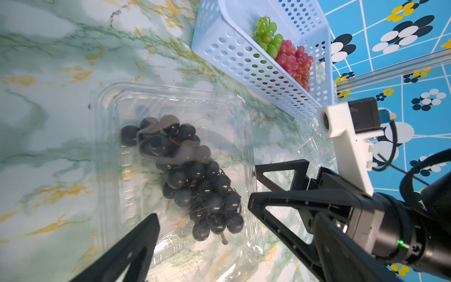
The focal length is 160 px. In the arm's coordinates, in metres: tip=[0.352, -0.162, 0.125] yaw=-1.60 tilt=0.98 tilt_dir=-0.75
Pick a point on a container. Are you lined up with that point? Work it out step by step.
Container: at (223, 44)
Where the gripper would land if it went straight down: (172, 201)
Error right in the picture ≈ 0.036 m
Error up in the picture ≈ 0.167 m
Picture right, in the arm's axes = (cos(yaw), sin(yaw)) = (cos(-1.60), sin(-1.60)) = (-0.029, -1.000)
Picture up, in the arm's axes = (-sin(yaw), cos(yaw)) = (1.000, -0.029)
Move = error right × picture right + error up × picture up = 0.036 × (-0.029, -1.000) + 0.167 × (1.000, -0.029) = (0.166, -0.041) m
New position = tip + move = (0.352, -0.162) + (0.166, -0.041) = (0.518, -0.203) m
Length of the move = √(0.166² + (-0.041)²) = 0.171 m
Lined up (within 0.02 m)? 0.171 ≥ 0.02, so no
